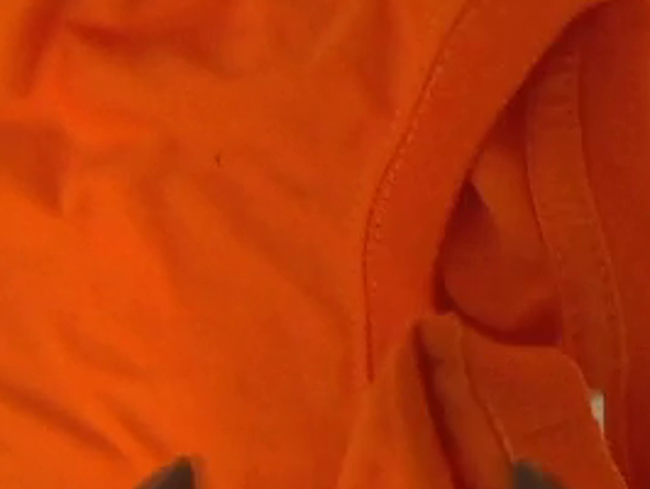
farther one between point (67, 253) and the collar at (538, 184) ... Point (67, 253).
estimated 3D distance, point (42, 194) to the collar at (538, 184) ... 13 centimetres.
point (28, 416) distance from lens ... 25 centimetres.
which farther point (76, 385) or point (617, 45) ... Point (76, 385).
point (245, 121) z distance from camera ... 23 centimetres.
